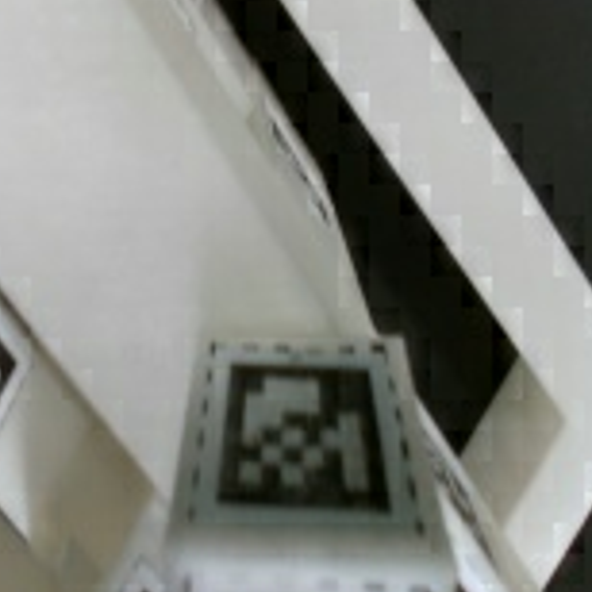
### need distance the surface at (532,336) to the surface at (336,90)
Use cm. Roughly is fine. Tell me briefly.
The distance is about 7 cm.

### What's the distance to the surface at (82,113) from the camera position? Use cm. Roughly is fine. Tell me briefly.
Around 9 cm.

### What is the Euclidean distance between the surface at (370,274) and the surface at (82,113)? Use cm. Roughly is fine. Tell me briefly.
I'd say 12 cm.

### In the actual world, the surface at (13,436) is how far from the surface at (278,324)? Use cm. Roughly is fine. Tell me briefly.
Around 11 cm, point to point.

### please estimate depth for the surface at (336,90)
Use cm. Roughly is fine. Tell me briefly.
I'd say 18 cm.

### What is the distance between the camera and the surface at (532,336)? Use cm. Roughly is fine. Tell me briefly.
Somewhere near 17 cm.

